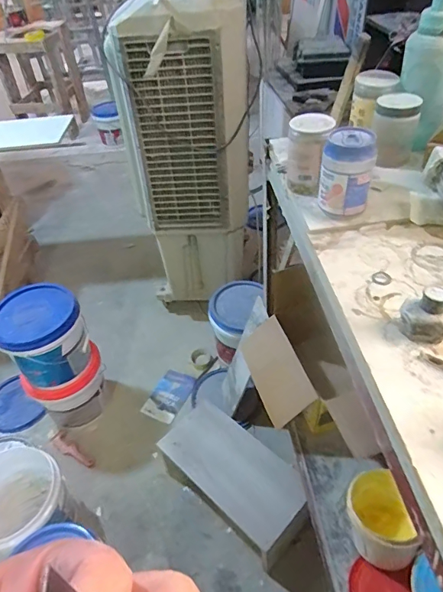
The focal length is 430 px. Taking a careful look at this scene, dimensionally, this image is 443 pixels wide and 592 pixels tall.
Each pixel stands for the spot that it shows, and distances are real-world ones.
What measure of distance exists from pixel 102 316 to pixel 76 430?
23.02 inches

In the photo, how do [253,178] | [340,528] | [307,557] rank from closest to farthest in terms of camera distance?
[340,528]
[307,557]
[253,178]

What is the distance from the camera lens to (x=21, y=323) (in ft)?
4.180

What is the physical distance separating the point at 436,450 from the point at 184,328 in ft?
5.064

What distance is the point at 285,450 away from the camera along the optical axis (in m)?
1.468

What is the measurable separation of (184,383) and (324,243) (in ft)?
3.715

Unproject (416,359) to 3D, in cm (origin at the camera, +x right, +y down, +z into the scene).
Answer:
(24.2, 7.8, 53.1)

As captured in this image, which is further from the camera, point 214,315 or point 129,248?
point 129,248

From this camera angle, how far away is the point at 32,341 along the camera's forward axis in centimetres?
125.2

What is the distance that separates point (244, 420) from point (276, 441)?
0.472 ft

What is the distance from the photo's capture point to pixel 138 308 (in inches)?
79.03

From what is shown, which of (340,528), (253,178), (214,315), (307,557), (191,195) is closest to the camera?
(340,528)

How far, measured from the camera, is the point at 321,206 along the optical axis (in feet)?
2.453

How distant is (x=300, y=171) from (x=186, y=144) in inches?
24.90

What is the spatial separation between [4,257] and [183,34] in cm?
120.8

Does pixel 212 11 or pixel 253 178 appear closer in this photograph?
pixel 212 11

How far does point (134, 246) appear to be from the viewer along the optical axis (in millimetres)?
2382

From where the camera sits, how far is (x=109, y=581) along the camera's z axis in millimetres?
151

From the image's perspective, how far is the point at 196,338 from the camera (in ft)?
6.252

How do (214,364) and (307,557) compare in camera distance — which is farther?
(214,364)

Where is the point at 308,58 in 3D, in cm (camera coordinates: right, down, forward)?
(44.7, -121.3, 218.6)

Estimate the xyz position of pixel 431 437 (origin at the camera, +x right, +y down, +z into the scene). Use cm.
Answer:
(22.3, 15.1, 45.5)

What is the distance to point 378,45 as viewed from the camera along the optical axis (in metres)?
1.599
